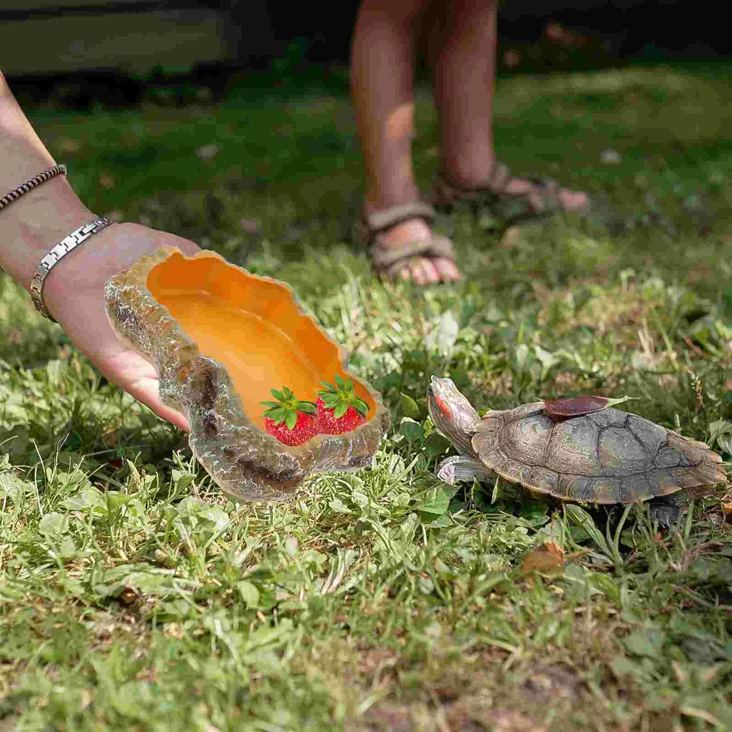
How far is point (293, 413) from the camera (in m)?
1.151
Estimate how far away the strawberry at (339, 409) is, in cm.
114.7
